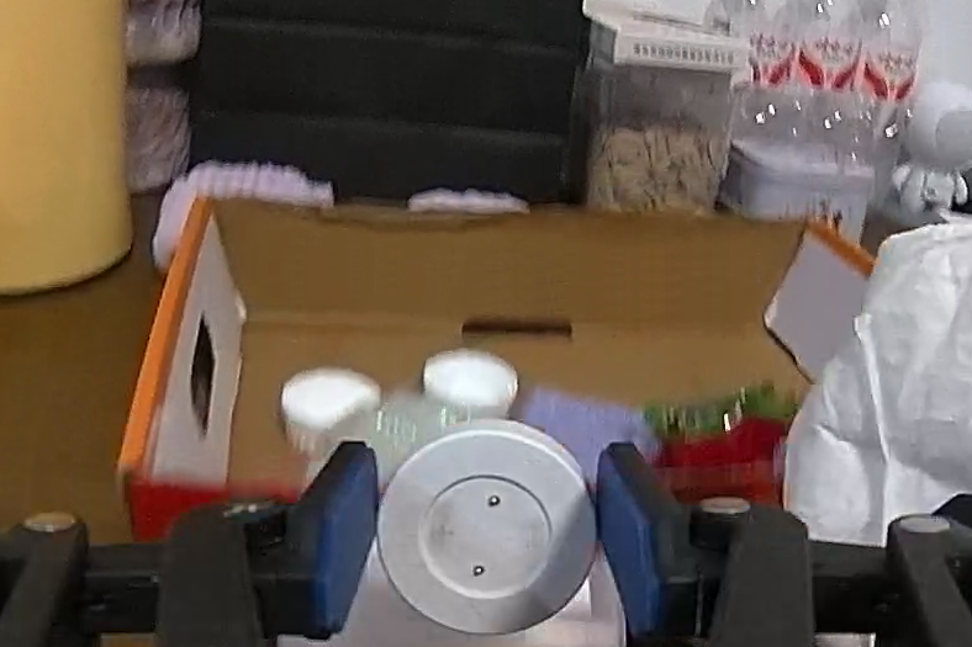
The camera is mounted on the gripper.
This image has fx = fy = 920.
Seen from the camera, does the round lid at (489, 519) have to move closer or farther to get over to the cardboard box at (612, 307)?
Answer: farther
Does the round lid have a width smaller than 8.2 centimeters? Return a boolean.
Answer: True
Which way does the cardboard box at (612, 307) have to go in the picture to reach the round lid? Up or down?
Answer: down
